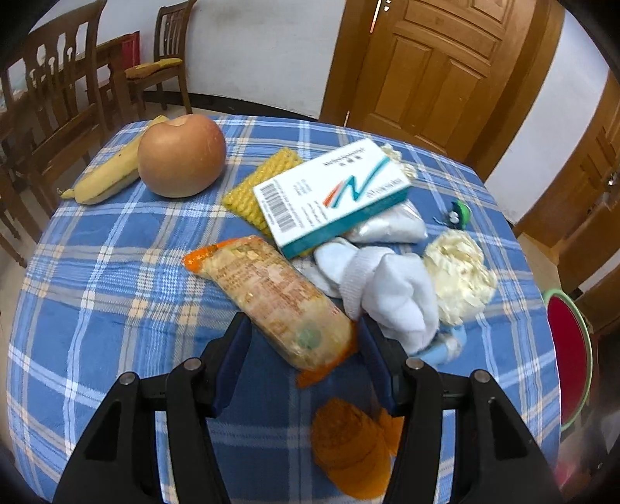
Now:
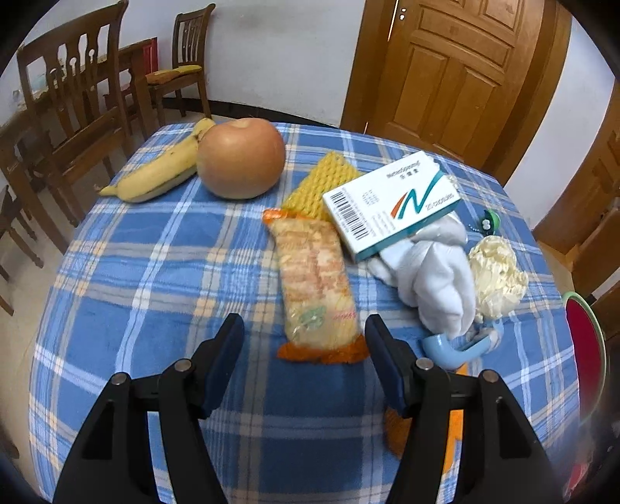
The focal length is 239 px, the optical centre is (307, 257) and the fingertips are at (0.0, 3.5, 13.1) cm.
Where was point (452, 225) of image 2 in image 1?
[406, 220]
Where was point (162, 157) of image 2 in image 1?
[113, 158]
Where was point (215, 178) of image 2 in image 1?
[153, 178]
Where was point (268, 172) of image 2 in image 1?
[204, 169]
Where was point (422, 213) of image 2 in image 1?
[362, 201]
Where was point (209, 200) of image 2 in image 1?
[153, 200]
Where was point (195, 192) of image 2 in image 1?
[142, 192]
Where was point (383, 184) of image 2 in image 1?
[319, 173]
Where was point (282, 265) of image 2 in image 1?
[210, 265]
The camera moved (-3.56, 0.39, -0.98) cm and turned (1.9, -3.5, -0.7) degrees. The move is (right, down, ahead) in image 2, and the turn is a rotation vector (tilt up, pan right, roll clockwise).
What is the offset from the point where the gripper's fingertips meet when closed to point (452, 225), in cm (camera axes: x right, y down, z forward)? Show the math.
Same point in image 1: (406, 220)
Lens distortion: too large to triangulate
Estimated depth ≈ 16.3 cm
Right of the camera ≈ 11.5 cm
Down from the camera ≈ -2.5 cm
From the fingertips = (right, down, depth) - fingertips = (11.5, -2.5, 16.3) - (0.0, 3.5, 13.1) = (11.5, -6.0, 3.2) cm
Between the fingers? no
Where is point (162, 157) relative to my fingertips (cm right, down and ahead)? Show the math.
Same point in image 1: (113, 158)
Lens distortion: too large to triangulate
Estimated depth ≈ 16.5 cm
Right of the camera ≈ -12.5 cm
Down from the camera ≈ -8.6 cm
From the fingertips = (right, down, depth) - fingertips = (-12.5, -8.6, 16.5) - (0.0, 3.5, 13.1) = (-12.5, -12.1, 3.4) cm
Between the fingers? no
